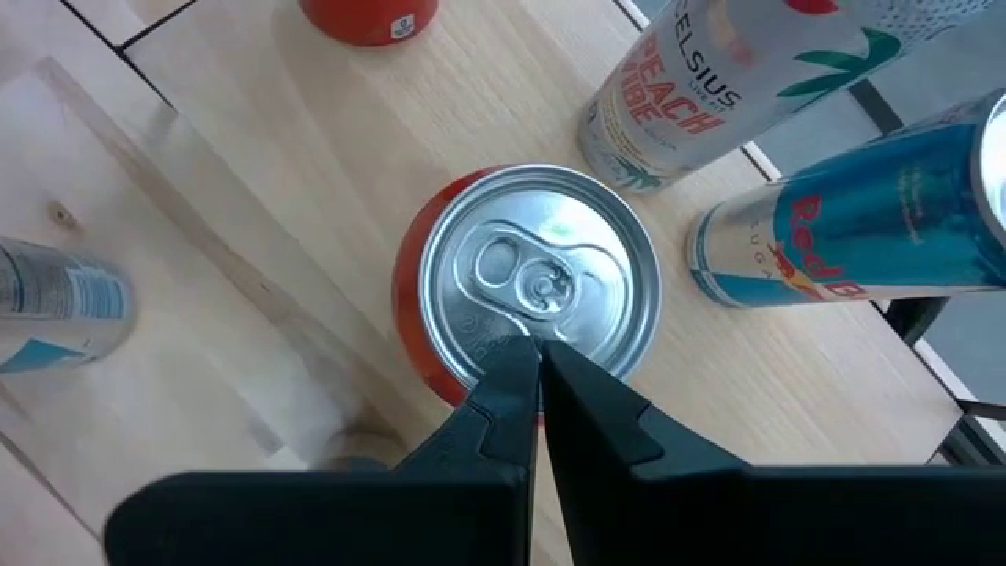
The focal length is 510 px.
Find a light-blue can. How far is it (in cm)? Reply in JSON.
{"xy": [57, 307], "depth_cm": 19.2}
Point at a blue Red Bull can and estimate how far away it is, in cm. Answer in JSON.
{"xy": [857, 220], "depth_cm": 15.2}
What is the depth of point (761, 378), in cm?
25.1
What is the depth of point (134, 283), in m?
0.248
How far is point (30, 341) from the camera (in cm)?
18.4
